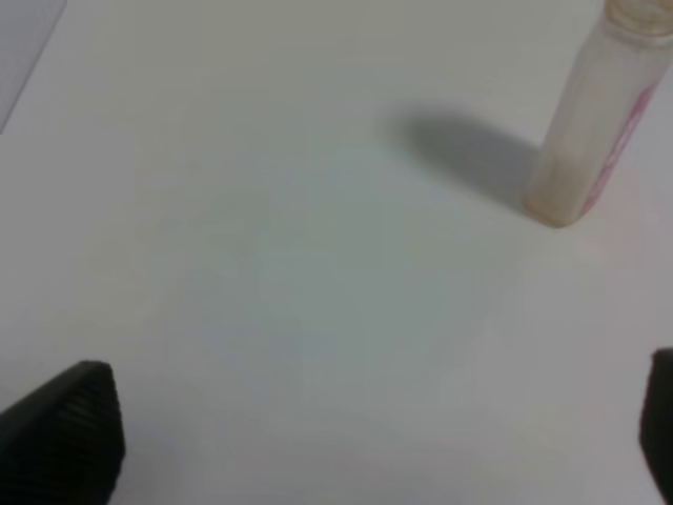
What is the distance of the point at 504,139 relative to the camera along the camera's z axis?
17.43 inches

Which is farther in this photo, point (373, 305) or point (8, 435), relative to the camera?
point (373, 305)

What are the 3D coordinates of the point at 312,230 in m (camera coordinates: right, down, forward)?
(-0.018, -0.016, 0.388)

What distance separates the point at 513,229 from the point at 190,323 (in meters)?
0.20

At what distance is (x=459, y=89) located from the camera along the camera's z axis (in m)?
0.47

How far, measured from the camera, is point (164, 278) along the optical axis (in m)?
0.36

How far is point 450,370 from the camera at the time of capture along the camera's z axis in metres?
0.33

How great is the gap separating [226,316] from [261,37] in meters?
0.26

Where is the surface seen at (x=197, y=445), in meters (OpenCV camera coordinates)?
(-0.069, 0.090, 0.304)

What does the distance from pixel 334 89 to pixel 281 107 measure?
44 mm

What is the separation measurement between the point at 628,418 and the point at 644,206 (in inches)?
5.96

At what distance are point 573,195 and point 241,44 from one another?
0.28 metres

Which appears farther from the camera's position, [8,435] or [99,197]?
[99,197]

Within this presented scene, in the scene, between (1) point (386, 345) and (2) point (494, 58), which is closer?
(1) point (386, 345)

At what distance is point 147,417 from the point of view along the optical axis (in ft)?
1.02

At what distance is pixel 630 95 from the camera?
1.012 feet

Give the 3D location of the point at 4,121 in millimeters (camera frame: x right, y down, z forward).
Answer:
(-230, -92, 439)

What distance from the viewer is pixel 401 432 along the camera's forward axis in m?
0.31

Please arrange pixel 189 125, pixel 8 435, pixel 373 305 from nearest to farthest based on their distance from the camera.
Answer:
pixel 8 435
pixel 373 305
pixel 189 125

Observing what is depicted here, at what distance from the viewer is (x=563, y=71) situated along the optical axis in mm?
494

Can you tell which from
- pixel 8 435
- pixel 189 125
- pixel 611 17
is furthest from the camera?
pixel 189 125

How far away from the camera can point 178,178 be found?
16.19 inches

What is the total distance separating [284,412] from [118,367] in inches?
3.50
